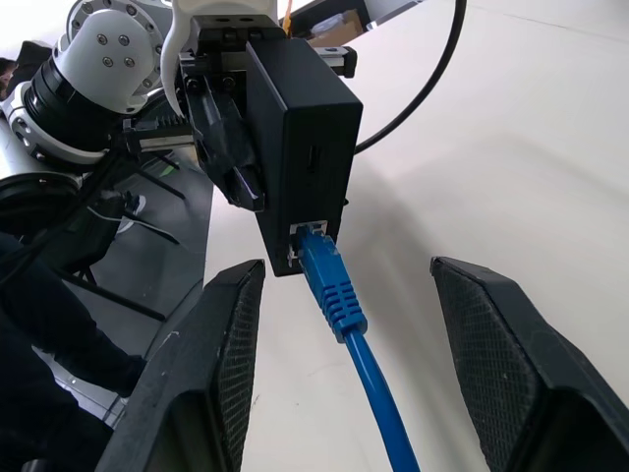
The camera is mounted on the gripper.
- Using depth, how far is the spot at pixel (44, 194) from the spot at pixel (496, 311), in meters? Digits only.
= 0.271
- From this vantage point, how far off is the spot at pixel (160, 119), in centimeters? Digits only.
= 16.9
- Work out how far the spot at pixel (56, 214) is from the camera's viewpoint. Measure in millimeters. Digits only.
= 266
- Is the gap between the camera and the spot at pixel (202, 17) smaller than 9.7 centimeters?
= No.
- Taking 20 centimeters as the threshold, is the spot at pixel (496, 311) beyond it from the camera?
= No.
